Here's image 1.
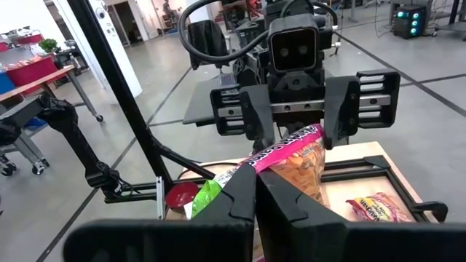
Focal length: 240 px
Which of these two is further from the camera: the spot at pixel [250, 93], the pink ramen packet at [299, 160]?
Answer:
The spot at pixel [250, 93].
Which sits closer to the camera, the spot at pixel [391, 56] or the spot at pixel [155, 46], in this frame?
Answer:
The spot at pixel [391, 56].
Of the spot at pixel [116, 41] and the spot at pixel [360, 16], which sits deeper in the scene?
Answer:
The spot at pixel [360, 16].
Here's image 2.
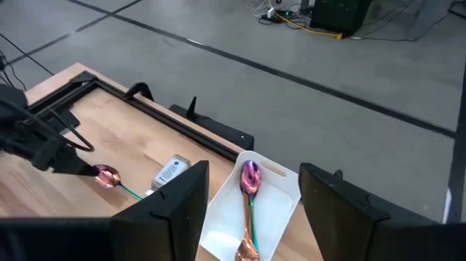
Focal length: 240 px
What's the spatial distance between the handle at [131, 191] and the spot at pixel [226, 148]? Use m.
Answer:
0.23 m.
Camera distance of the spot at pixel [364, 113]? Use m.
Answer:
1.81 m.
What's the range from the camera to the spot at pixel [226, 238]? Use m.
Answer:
0.44 m.
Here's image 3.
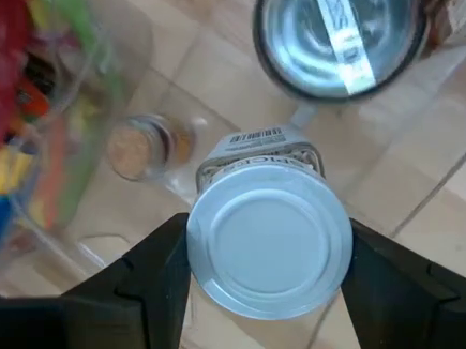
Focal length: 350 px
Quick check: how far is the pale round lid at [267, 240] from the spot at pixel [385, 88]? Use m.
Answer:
0.06 m.
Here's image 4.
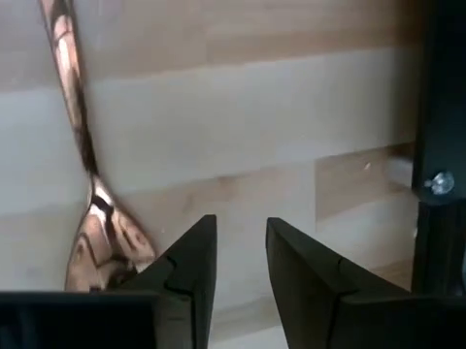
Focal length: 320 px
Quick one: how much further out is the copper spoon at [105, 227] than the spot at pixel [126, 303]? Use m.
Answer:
0.09 m.
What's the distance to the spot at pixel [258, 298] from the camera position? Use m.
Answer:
0.16 m.
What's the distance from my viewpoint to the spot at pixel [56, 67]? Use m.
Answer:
0.10 m.
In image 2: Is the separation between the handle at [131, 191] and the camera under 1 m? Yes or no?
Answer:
Yes.
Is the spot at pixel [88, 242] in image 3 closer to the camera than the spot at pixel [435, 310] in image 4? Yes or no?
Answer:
No.
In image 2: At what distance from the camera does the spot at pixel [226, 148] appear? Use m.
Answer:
0.56 m.
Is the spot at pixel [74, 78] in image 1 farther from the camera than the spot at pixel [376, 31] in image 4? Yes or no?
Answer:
Yes.
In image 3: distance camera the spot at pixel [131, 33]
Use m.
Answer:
0.25 m.
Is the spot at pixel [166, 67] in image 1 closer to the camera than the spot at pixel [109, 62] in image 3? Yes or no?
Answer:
No.
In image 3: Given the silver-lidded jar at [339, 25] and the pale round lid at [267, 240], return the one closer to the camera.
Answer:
The pale round lid.
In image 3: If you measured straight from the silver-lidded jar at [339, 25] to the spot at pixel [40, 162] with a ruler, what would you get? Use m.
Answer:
0.20 m.
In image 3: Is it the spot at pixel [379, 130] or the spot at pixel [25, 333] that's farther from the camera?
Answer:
The spot at pixel [379, 130].
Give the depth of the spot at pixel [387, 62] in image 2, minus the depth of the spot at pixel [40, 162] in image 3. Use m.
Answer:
1.98 m.
